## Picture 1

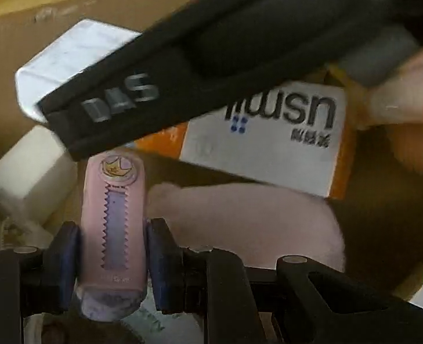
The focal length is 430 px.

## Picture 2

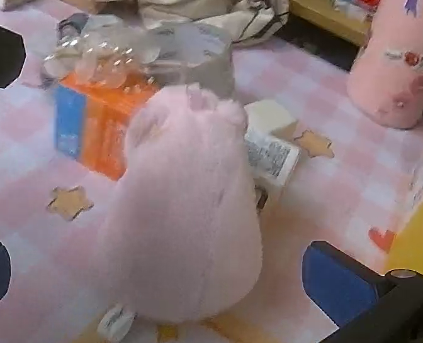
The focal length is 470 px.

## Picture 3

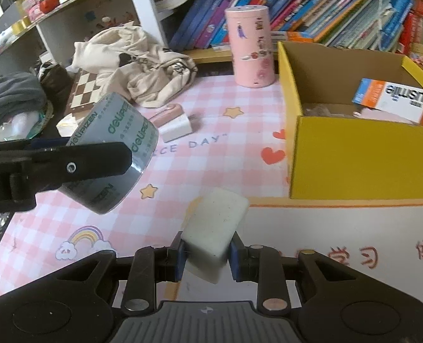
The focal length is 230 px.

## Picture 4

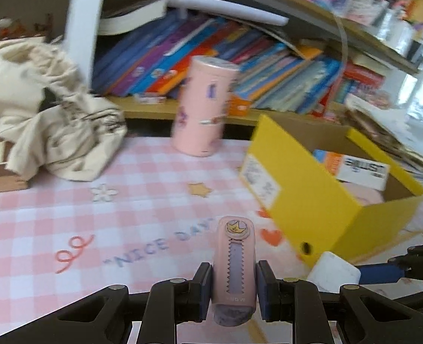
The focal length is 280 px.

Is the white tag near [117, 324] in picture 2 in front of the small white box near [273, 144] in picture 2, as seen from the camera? Yes.
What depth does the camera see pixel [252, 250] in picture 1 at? The distance between the lens and pixel [252, 250] in picture 1 is 19.3 centimetres.
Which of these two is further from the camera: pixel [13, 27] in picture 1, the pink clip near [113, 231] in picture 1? Between pixel [13, 27] in picture 1 and the pink clip near [113, 231] in picture 1, the one lying at greater depth is pixel [13, 27] in picture 1.
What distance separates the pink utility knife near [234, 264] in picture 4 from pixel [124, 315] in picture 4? Straight-line distance, the pink utility knife near [234, 264] in picture 4 to pixel [124, 315] in picture 4: 6.6 centimetres.
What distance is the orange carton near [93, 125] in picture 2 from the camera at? The distance from the camera to the orange carton near [93, 125] in picture 2 is 27.7 centimetres.
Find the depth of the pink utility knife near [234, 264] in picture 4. The distance between the lens and the pink utility knife near [234, 264] in picture 4 is 13.5 centimetres.
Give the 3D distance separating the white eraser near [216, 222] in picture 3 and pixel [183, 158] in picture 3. The estimated distance from pixel [183, 158] in picture 3 to the white eraser near [216, 222] in picture 3 is 23.5 centimetres.
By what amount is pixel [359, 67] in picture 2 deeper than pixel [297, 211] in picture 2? How much farther pixel [359, 67] in picture 2 is than pixel [297, 211] in picture 2 from the camera: 11.6 centimetres.
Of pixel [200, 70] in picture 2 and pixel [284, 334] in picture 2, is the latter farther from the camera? No.
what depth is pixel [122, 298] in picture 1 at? The camera's distance to pixel [122, 298] in picture 1 comes out to 12.4 centimetres.
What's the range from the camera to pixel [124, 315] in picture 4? The camera sees pixel [124, 315] in picture 4 at a depth of 8.3 centimetres.
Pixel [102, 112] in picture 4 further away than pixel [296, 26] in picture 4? No.
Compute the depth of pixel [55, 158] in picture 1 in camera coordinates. Pixel [55, 158] in picture 1 sits 24.0 centimetres from the camera.
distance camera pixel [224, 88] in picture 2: The distance from the camera to pixel [224, 88] in picture 2 is 32.1 centimetres.
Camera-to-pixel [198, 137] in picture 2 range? From where the picture was taken, pixel [198, 137] in picture 2 is about 19.8 centimetres away.
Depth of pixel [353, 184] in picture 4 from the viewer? The camera sees pixel [353, 184] in picture 4 at a depth of 43.1 centimetres.
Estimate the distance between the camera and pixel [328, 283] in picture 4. Measured from the camera, pixel [328, 283] in picture 4 is 19.8 centimetres away.
